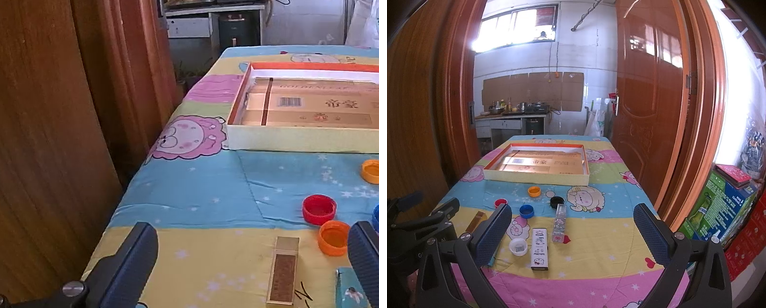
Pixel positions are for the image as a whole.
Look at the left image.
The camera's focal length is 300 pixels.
The direct distance between the worktop located at (208, 210) and the shallow orange-rimmed cardboard tray located at (346, 141) works out to 7 inches.
The actual distance between the point at (99, 34) and the slim gold rectangular box located at (282, 275) is close to 12 inches.
The straight-line distance between the point at (198, 265) and the point at (304, 95) is 13 inches.
